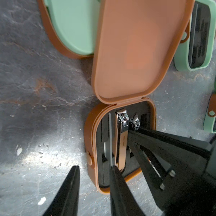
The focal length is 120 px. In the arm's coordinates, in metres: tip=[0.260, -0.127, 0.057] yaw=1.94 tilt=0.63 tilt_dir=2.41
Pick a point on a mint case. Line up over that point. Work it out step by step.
Mint case: pixel (73, 28)
Where the gripper would land: (71, 147)
Error right in the picture ≈ -0.006 m
Error up in the picture ≈ 0.102 m
Picture right, in the arm's axes = (cos(yaw), sin(yaw)) = (cos(1.94), sin(1.94)) = (-0.361, 0.933)
Picture up, in the arm's axes = (-sin(yaw), cos(yaw)) = (-0.933, -0.361)
Move = error right × picture right + error up × picture up = -0.006 × (-0.361, 0.933) + 0.102 × (-0.933, -0.361) = (-0.093, -0.042) m
New position = tip + move = (0.260, -0.127) + (-0.093, -0.042) = (0.167, -0.169) m
Distance to move = √((-0.093)² + (-0.042)²) = 0.102 m
Lined up already (within 0.02 m)? 0.102 ≥ 0.02, so no
